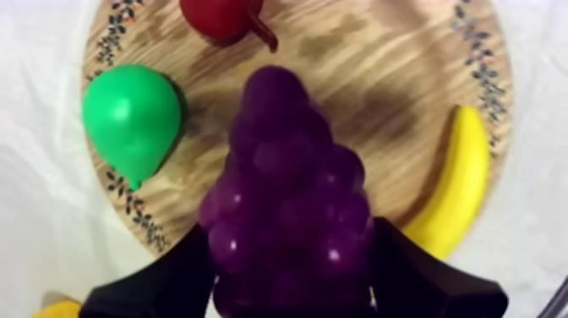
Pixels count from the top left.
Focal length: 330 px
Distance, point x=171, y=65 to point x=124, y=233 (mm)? It comes to 162 millimeters.
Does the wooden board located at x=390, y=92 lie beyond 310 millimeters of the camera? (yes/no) no
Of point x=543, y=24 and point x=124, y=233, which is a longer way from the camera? Point x=124, y=233 lies farther out.
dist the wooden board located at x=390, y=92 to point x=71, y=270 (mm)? 374 millimeters or so.
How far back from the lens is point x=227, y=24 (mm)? Estimated at 170 millimeters.
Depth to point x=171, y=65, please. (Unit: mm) I'd say 220 millimeters.
